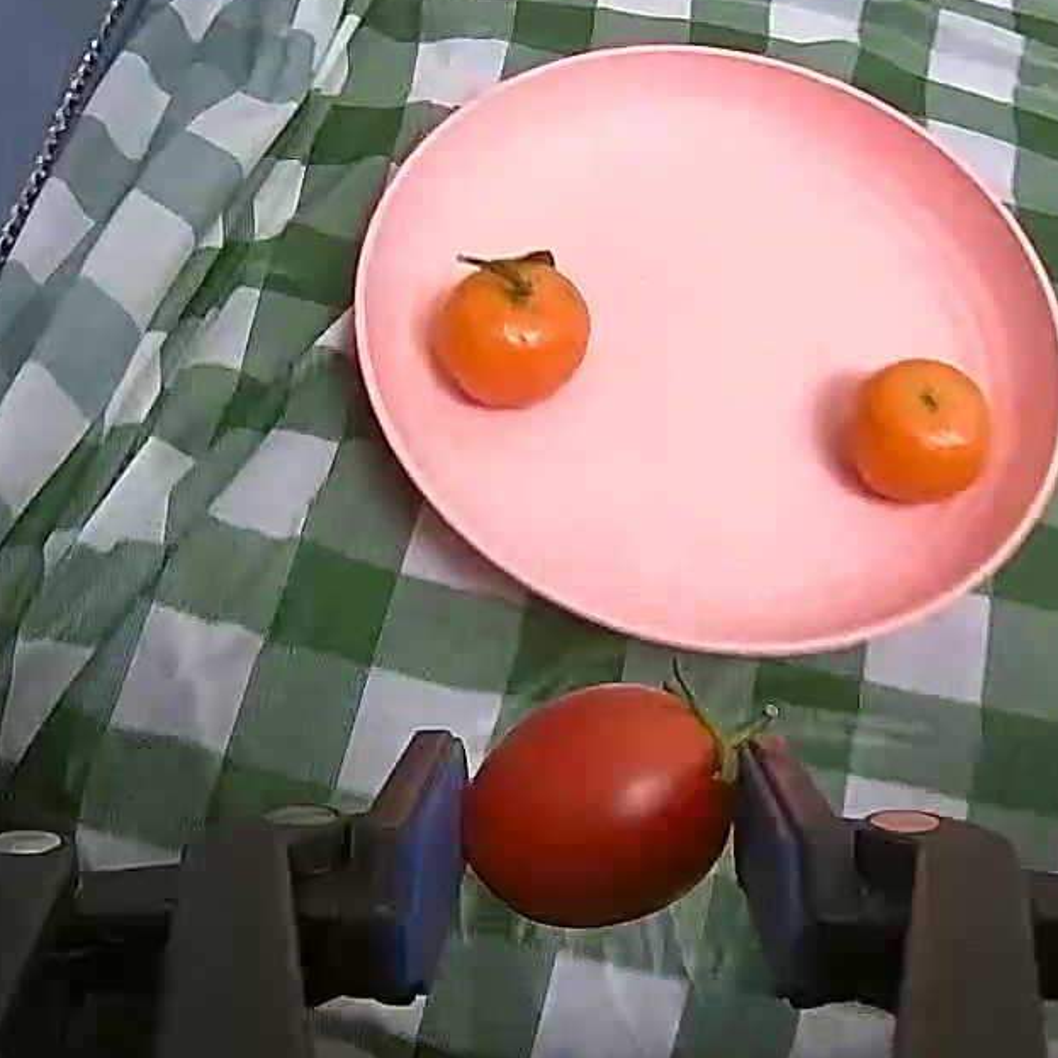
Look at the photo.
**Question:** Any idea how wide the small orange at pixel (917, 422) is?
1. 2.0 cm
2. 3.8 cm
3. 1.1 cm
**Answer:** 2.

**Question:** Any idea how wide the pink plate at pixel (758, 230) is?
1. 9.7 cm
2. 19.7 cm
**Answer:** 2.

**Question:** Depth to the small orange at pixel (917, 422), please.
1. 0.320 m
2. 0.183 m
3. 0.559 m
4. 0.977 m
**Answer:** 1.

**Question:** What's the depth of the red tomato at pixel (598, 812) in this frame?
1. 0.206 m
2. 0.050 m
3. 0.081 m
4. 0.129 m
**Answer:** 4.

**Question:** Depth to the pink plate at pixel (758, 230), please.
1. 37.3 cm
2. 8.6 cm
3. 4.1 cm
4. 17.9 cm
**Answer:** 1.

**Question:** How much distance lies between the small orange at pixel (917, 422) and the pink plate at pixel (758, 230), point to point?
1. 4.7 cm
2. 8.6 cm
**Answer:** 2.

